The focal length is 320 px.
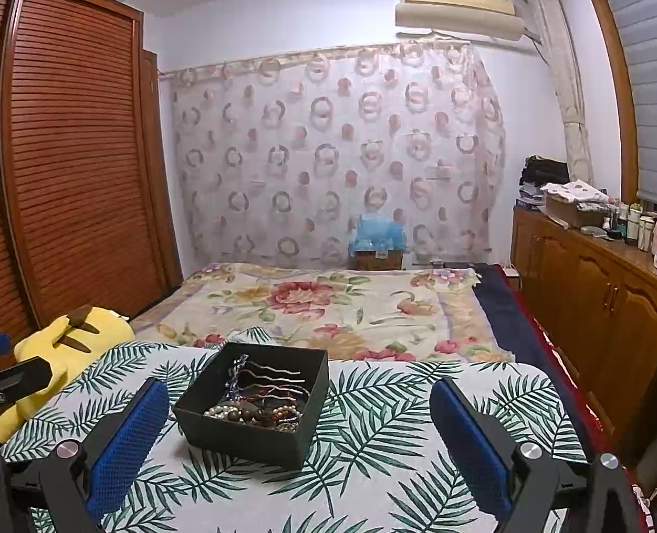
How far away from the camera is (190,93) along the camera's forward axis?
1.976 metres

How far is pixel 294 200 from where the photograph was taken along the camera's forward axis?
7.111ft

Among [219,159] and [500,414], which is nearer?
[500,414]

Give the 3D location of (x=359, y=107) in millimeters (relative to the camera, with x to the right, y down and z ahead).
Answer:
(219, -1043, 1932)

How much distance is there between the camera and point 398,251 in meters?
2.031

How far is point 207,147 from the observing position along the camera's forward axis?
2.097 metres

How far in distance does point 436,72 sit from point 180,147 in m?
1.869

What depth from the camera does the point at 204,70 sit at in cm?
191.9

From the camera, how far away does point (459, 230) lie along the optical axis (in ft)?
6.762

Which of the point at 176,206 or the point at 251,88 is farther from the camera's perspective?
the point at 176,206

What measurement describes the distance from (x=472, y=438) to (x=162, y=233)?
1630mm

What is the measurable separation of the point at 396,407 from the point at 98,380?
42.4cm

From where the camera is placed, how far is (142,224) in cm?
123.0

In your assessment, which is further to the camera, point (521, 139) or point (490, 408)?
point (521, 139)

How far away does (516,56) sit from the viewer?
5.364 ft

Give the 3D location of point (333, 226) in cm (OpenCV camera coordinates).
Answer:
(3.7, -27.4, 220.3)

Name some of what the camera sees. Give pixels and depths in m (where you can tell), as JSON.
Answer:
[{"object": "wooden wardrobe", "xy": [12, 174]}, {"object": "jewelry", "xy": [262, 408], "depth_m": 0.327}]

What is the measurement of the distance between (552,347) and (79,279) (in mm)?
1599
